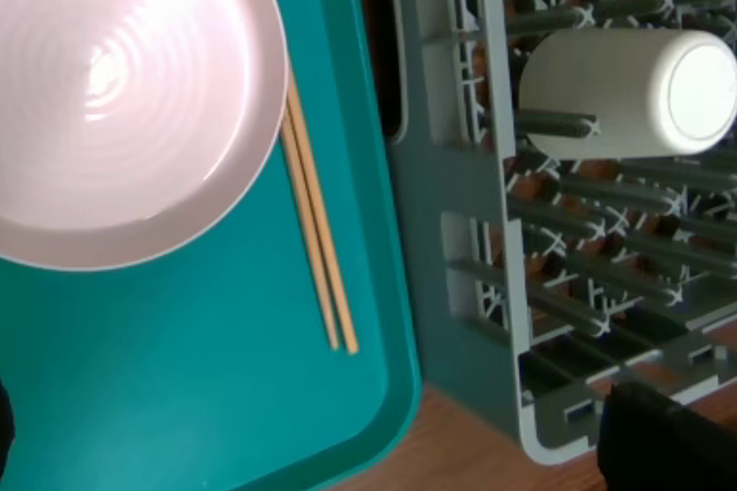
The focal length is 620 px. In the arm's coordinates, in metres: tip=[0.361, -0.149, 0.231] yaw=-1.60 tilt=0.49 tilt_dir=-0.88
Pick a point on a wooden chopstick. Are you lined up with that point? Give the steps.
Wooden chopstick: pixel (302, 170)
Spot straight below the gripper: (134, 191)
Error right in the image: about 0.090 m
Error up in the image: about 0.006 m
Image right, in the arm's axes = (cos(yaw), sin(yaw)) = (cos(-1.60), sin(-1.60)) = (-0.029, -1.000)
Image up, in the arm's axes = (-sin(yaw), cos(yaw)) = (1.000, -0.029)
Move = error right * image right + error up * image up = 0.090 * (-0.029, -1.000) + 0.006 * (1.000, -0.029) = (0.003, -0.090) m
New position = tip + move = (0.361, -0.149) + (0.003, -0.090) = (0.364, -0.239) m
Length of the move = sqrt(0.003^2 + (-0.090)^2) = 0.090 m
Lined up (within 0.02 m)? 0.090 >= 0.02, so no
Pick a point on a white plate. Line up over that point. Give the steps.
White plate: pixel (69, 58)
Spot straight below the gripper: (134, 191)
Error right in the image: about -0.027 m
Error up in the image: about 0.063 m
Image right, in the arm's axes = (cos(yaw), sin(yaw)) = (cos(-1.60), sin(-1.60)) = (-0.029, -1.000)
Image up, in the arm's axes = (-sin(yaw), cos(yaw)) = (1.000, -0.029)
Move = error right * image right + error up * image up = -0.027 * (-0.029, -1.000) + 0.063 * (1.000, -0.029) = (0.064, 0.025) m
New position = tip + move = (0.361, -0.149) + (0.064, 0.025) = (0.425, -0.124) m
Length of the move = sqrt(0.064^2 + 0.025^2) = 0.069 m
Lined up to begin with (within 0.02 m)? 0.069 >= 0.02, so no
